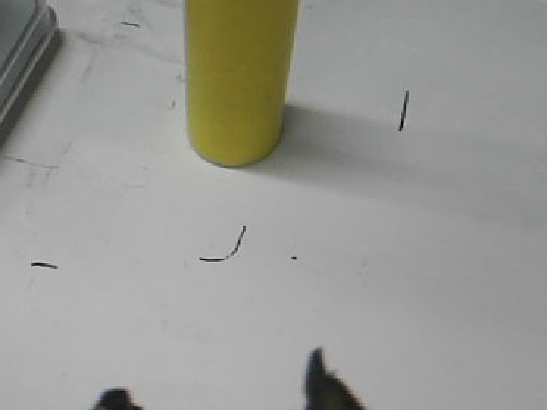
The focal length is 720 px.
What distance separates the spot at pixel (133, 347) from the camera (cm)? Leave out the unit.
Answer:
39.1
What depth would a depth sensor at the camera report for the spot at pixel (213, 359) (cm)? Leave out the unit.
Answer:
39.2
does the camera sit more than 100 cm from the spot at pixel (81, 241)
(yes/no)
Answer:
no
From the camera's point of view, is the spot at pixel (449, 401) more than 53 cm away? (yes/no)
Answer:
no
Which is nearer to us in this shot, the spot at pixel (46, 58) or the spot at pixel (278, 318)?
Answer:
spot at pixel (278, 318)
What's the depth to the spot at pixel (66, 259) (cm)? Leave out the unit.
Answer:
41.9
